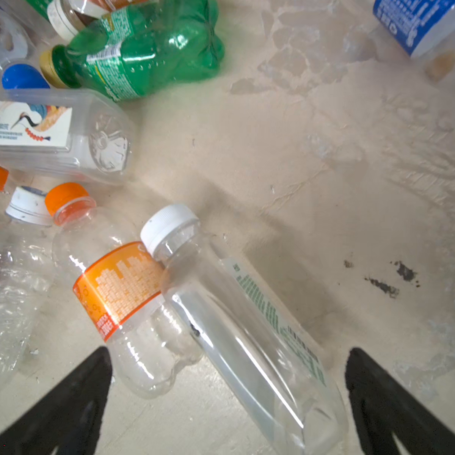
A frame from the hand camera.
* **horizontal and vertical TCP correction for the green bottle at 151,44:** Left by 5.4cm, up by 11.3cm.
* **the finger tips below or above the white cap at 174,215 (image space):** Below.
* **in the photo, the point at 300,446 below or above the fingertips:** Below.
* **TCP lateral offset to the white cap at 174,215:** Left by 3.5cm.
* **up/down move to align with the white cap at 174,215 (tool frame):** Up by 1.6cm.
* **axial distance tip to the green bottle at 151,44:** 15.9cm.
